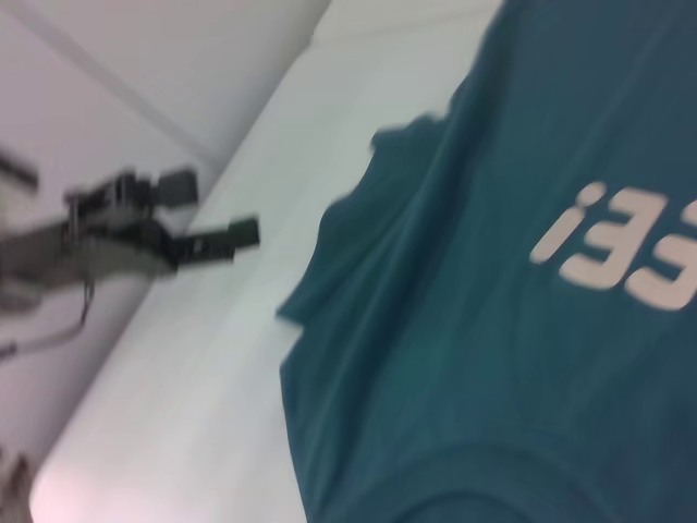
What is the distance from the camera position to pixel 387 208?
1.616ft

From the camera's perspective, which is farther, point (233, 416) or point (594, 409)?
point (233, 416)

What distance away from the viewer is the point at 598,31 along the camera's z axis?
435 millimetres

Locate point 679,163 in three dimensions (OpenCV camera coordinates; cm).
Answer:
(16.4, -5.1, 33.7)

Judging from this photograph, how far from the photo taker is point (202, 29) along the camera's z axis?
2.539ft

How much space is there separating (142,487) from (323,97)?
0.415 meters

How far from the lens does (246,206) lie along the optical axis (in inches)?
27.53

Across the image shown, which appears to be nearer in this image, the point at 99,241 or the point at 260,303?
the point at 99,241

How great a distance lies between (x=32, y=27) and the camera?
27.04 inches

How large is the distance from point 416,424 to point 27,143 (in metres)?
0.559

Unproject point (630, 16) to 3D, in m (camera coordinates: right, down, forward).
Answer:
(0.174, -0.156, 0.421)

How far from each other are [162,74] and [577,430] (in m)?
0.635

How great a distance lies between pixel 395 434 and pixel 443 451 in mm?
38

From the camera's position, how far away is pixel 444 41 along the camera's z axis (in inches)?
22.54

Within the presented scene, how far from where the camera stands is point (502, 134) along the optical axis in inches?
17.63

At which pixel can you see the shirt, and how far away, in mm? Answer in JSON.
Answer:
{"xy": [490, 381], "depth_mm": 352}

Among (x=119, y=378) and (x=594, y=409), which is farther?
(x=119, y=378)

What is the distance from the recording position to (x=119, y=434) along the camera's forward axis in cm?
64.2
